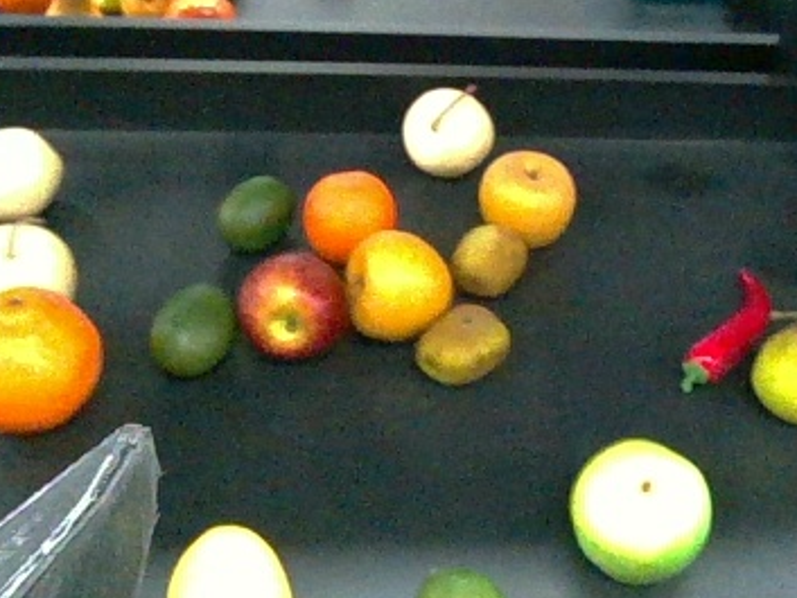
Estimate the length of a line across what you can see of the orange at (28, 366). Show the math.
Physical span ≈ 9.6 cm
Edges: (4, 292), (49, 426)
Apparent span = √((49 - 4)² + (426 - 292)²) = 141 px
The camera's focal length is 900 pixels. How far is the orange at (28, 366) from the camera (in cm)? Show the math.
Depth = focal length · physical span / apparent span = 900 · 9.6 / 141 = 61.3 cm
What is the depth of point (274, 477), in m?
0.611
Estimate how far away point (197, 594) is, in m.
0.483
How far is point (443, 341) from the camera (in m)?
0.676
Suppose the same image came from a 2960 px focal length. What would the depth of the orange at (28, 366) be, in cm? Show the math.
Depth = focal length · physical span / apparent span = 2960 · 9.6 / 141 = 201.5 cm
